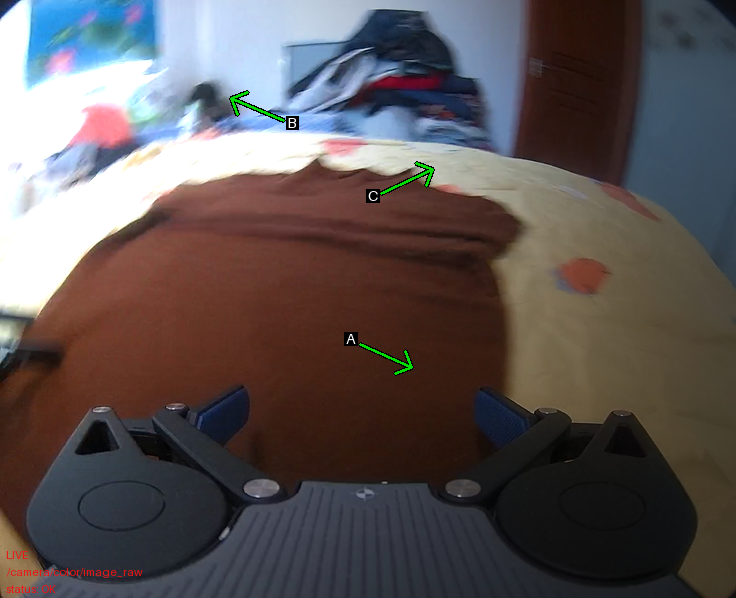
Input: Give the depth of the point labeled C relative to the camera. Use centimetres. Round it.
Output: That's 52 centimeters.
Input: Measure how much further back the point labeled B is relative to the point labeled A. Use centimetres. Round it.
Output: The point labeled B sits 225 centimeters further back.
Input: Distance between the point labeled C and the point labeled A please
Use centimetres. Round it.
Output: My estimate is 42 centimeters.
